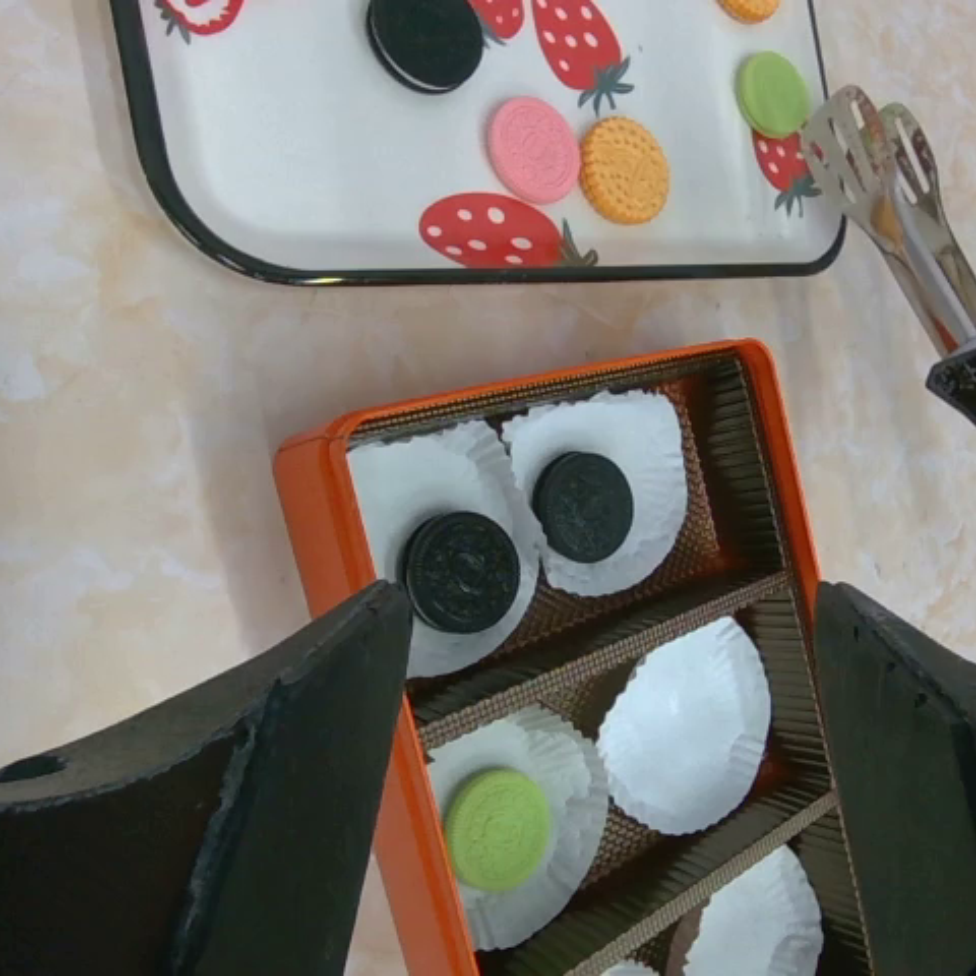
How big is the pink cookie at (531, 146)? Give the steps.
True size ≈ 4.6 cm
Endpoints: (508, 100), (558, 200)
Size in pixels = √((558 - 508)² + (200 - 100)²) = 112 px
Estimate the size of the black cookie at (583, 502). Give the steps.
True size ≈ 4.5 cm
Endpoints: (563, 456), (606, 555)
Size in pixels = √((606 - 563)² + (555 - 456)²) = 108 px
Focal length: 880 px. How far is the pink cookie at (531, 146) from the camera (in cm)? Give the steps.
Depth = focal length × true size / size in pixels = 880 × 4.6 / 112 = 36.1 cm
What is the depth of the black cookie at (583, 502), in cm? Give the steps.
Depth = focal length × true size / size in pixels = 880 × 4.5 / 108 = 36.7 cm
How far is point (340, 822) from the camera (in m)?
0.113
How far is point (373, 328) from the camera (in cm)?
33.3
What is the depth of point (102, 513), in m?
0.274
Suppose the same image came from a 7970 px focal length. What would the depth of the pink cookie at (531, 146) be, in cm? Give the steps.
Depth = focal length × true size / size in pixels = 7970 × 4.6 / 112 = 327.3 cm
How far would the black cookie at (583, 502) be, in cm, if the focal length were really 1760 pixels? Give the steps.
Depth = focal length × true size / size in pixels = 1760 × 4.5 / 108 = 73.3 cm
